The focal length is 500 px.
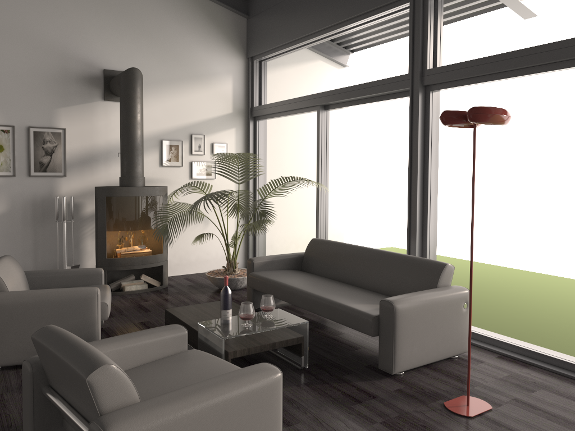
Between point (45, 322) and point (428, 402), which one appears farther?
point (45, 322)

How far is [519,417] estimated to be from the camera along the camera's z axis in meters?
2.90

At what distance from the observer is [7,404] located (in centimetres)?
300

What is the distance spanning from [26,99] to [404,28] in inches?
197

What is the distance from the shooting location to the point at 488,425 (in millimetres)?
2803

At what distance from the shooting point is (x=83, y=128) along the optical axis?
6.06m

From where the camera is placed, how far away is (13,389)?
3.21 m

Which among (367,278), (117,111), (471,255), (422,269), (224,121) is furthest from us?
(224,121)

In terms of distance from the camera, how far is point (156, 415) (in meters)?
1.81

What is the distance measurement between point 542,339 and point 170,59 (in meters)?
5.37

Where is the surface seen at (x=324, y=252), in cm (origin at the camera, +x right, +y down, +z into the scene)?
(37, 58, 506)

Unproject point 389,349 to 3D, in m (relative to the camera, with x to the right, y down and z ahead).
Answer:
(0.70, 1.05, 3.42)

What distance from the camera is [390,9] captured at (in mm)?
4880

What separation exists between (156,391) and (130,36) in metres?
5.16

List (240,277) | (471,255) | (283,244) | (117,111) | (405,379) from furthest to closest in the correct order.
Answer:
(283,244) → (117,111) → (240,277) → (405,379) → (471,255)

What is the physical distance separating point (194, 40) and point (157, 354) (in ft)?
16.7

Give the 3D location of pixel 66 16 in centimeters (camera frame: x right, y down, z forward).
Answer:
(-262, -213, 590)

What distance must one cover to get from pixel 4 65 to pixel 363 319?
482 centimetres

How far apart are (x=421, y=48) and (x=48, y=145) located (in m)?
4.30

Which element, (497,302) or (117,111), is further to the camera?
(117,111)

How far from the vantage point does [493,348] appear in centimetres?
399

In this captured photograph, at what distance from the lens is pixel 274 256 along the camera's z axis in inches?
204

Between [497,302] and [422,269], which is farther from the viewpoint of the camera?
[497,302]
